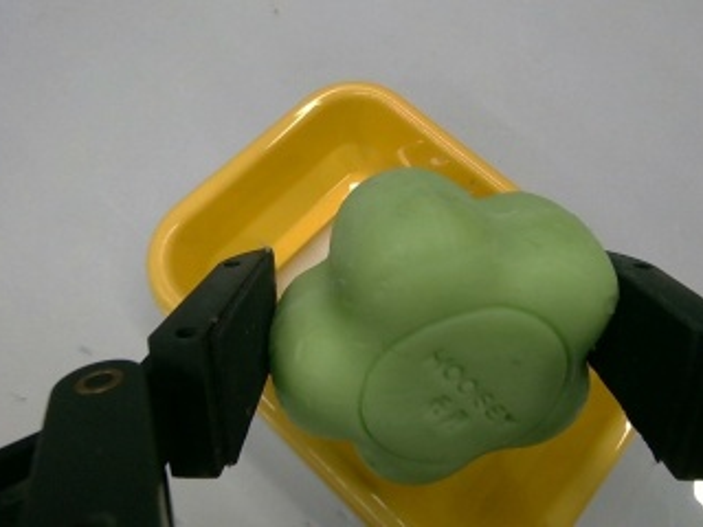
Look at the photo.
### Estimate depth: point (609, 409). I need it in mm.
Roughly 116mm.

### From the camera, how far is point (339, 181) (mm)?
167mm.

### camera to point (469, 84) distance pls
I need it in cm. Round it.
About 19cm from the camera.

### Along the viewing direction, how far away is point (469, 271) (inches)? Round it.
3in or so.

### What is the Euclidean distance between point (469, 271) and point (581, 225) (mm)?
Roughly 25mm in a straight line.

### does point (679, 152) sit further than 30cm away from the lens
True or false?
False.

